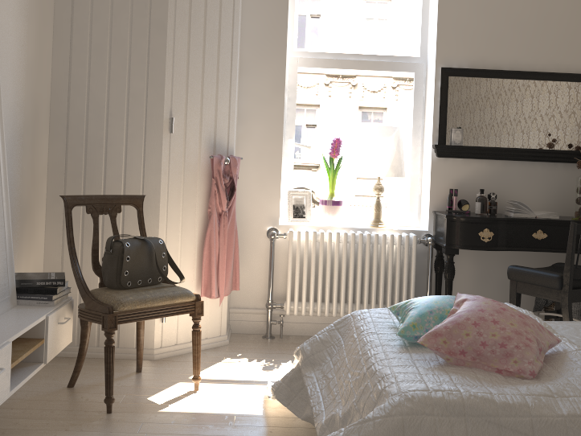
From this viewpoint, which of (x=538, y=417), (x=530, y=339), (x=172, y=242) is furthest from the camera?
(x=172, y=242)

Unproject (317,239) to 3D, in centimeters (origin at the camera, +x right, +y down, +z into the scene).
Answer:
(16, 13, 439)

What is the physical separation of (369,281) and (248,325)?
2.66ft

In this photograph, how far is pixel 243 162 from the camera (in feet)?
14.7

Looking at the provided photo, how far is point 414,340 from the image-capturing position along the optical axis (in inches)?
94.0

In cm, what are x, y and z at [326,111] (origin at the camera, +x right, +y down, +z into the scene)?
(24, -71, 471)

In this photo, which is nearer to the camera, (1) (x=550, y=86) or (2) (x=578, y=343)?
(2) (x=578, y=343)

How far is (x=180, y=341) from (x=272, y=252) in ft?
2.60

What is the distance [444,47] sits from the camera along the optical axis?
4.44 metres

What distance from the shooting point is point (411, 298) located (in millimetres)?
4400

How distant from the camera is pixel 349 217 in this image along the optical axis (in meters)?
4.75

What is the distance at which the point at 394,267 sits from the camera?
14.6ft

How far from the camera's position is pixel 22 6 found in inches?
129

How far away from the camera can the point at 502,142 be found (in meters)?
4.49

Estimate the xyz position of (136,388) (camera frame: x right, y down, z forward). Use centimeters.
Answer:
(-73, 80, 341)

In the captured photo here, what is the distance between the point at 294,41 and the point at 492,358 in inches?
122

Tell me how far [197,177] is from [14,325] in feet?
5.09

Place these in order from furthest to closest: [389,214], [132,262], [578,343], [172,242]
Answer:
[389,214], [172,242], [132,262], [578,343]

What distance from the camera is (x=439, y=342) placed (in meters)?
2.18

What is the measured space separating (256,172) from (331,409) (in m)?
2.27

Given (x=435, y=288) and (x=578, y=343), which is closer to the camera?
(x=578, y=343)

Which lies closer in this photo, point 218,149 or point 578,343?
point 578,343

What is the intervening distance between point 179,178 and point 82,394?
1235 millimetres
